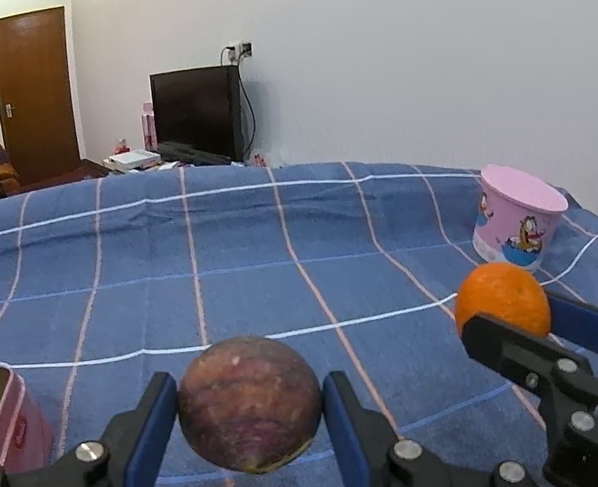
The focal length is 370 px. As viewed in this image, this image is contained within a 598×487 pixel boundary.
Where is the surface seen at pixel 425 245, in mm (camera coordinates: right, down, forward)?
(132, -1, 366)

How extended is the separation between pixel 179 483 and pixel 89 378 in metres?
0.094

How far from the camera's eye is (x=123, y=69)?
8.019 ft

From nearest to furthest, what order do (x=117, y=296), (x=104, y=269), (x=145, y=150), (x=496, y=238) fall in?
1. (x=117, y=296)
2. (x=104, y=269)
3. (x=496, y=238)
4. (x=145, y=150)

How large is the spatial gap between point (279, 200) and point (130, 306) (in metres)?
0.175

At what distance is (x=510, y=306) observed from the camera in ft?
0.405

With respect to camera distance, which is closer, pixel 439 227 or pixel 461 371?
pixel 461 371

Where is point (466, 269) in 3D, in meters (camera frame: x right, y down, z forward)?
(0.164, 0.021, 0.328)

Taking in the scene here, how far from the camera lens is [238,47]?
151.7cm

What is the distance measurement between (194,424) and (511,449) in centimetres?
16.8

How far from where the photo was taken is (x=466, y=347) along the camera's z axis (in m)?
0.128

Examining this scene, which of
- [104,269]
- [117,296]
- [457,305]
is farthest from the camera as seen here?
[104,269]

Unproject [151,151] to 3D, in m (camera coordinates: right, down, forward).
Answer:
(-0.925, -0.610, 2.167)

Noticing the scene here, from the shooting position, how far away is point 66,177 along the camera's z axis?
137.45 inches

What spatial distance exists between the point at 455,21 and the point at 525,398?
1063 millimetres

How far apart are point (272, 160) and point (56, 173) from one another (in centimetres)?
333.3

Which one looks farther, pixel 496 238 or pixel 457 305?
pixel 496 238

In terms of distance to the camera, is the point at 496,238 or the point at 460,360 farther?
the point at 496,238

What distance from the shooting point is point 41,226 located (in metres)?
0.298

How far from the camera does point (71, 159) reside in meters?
3.654

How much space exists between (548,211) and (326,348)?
251 millimetres

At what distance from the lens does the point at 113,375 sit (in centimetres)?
19.0

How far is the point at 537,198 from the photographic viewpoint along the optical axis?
0.305 m
